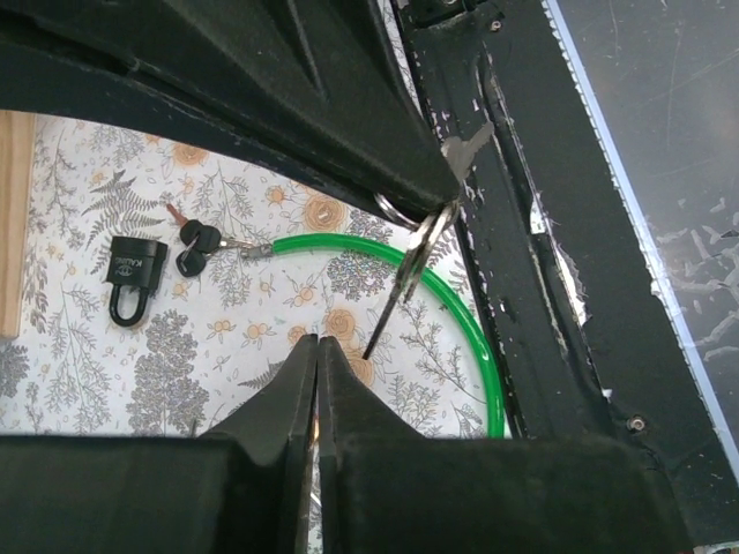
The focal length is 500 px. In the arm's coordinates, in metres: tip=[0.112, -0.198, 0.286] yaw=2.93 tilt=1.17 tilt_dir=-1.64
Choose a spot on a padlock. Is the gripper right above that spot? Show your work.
Padlock: pixel (137, 254)
Spot straight below the gripper: (433, 393)
Error right in the image: about -0.272 m
Error up in the image: about 0.134 m
Image right, in the arm's axes = (cos(yaw), sin(yaw)) = (cos(2.93), sin(2.93)) = (-0.978, 0.210)
Image up, in the arm's axes = (-sin(yaw), cos(yaw)) = (-0.210, -0.978)
Move = error right * image right + error up * image up = -0.272 * (-0.978, 0.210) + 0.134 * (-0.210, -0.978) = (0.238, -0.188) m
Goal = tip + move = (0.112, -0.198) + (0.238, -0.188) = (0.350, -0.386) m
Distance to move = sqrt(0.238^2 + (-0.188)^2) = 0.303 m
Lined up (within 0.02 m)? 0.303 >= 0.02, so no
